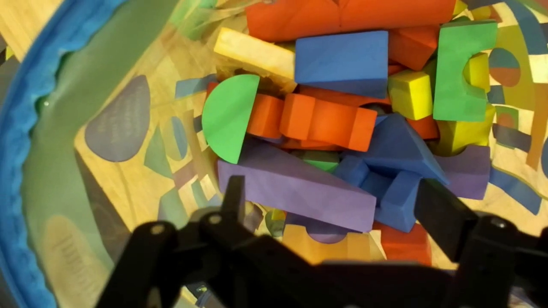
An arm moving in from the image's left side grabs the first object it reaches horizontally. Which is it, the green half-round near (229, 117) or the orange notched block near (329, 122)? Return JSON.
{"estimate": "the green half-round"}
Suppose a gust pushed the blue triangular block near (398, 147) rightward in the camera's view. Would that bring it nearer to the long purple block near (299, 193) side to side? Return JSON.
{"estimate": "no"}
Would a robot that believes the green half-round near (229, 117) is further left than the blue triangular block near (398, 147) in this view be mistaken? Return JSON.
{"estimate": "no"}
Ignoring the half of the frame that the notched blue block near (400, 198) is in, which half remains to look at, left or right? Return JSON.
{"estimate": "left"}
